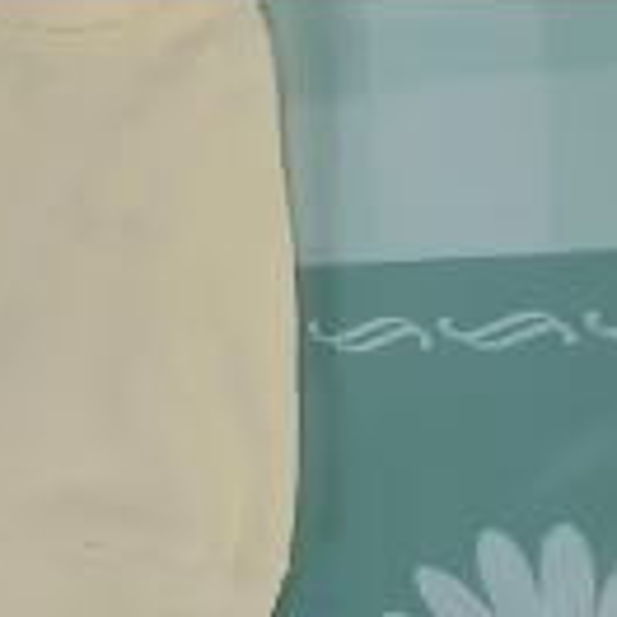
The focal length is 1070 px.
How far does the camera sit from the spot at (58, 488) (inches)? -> It's roughly 13.6 inches from the lens.
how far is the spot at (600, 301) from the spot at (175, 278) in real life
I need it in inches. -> Close to 4.6 inches.
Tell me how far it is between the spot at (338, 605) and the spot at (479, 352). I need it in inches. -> approx 3.8 inches
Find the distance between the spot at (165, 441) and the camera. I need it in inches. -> Around 13.0 inches.
